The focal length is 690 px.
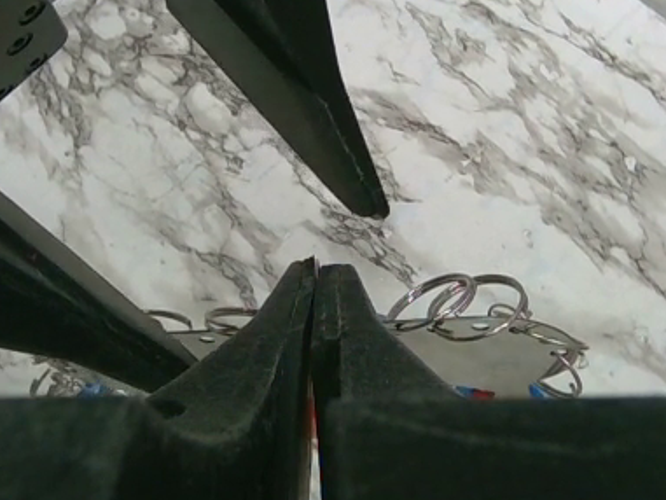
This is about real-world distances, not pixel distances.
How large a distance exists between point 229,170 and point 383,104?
11.2 centimetres

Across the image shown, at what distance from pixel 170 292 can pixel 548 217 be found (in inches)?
9.11

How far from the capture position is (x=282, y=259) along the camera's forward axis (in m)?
0.387

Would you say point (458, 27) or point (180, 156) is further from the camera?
point (458, 27)

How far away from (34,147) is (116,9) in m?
0.115

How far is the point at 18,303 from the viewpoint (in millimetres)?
110

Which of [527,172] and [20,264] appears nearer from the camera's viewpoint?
[20,264]

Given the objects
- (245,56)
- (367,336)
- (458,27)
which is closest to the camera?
(367,336)

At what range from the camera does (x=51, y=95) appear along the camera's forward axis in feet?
1.338

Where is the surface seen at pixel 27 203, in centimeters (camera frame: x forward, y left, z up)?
(37.8, 16.7, 2.6)

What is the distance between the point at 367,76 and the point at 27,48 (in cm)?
33.3

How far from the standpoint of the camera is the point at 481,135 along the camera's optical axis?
44.6 cm

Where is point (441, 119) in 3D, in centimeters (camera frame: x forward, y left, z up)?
(44.6, -7.1, 8.6)

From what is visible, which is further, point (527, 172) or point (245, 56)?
point (527, 172)

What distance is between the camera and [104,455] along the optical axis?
0.034 metres

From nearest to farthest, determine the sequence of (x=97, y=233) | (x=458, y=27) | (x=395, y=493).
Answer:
(x=395, y=493)
(x=97, y=233)
(x=458, y=27)

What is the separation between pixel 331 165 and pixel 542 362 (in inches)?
10.82

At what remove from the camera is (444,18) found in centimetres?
48.6

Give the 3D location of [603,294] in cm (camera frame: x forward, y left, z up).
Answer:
(41.0, -16.2, -2.6)

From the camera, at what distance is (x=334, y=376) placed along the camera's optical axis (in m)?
0.087

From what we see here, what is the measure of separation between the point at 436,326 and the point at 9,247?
301 mm

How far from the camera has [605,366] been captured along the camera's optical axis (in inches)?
15.40

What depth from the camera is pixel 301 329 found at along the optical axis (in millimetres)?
105
